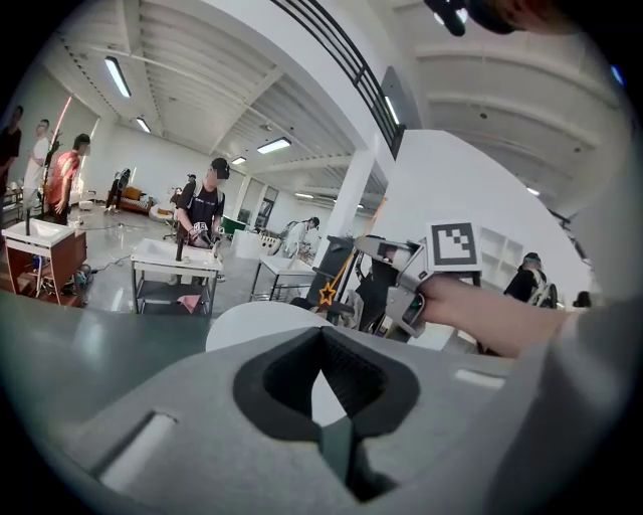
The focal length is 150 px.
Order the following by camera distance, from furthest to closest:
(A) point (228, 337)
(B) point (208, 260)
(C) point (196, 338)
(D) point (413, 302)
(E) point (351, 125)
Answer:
(E) point (351, 125) → (B) point (208, 260) → (C) point (196, 338) → (A) point (228, 337) → (D) point (413, 302)

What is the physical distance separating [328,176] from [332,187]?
2.795 feet

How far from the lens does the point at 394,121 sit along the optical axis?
2321 mm

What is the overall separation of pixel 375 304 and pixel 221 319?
31.60 inches

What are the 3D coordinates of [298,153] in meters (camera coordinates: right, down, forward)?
(-0.532, -2.383, 3.174)

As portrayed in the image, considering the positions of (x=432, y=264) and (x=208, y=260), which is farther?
(x=208, y=260)

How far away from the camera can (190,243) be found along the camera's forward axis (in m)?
1.219

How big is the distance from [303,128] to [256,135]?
1.369m

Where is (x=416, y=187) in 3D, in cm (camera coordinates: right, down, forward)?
(163.3, -115.3, 224.4)

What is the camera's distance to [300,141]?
2594 millimetres

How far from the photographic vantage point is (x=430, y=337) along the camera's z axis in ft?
4.903

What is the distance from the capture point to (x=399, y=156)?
2468 millimetres

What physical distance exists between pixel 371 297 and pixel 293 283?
1128 mm

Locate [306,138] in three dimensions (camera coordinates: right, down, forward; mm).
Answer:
(-272, -2178, 2434)

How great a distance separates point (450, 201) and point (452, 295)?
2.687 m

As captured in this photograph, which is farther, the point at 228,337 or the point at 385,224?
the point at 385,224

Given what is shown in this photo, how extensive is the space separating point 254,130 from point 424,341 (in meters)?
4.656

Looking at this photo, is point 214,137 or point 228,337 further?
point 214,137

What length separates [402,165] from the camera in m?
2.423

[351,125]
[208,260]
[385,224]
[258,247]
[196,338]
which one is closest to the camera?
[196,338]

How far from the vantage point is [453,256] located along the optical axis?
13.8cm

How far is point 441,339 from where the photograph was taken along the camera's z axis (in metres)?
1.411

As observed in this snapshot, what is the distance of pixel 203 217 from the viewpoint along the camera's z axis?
124.3cm
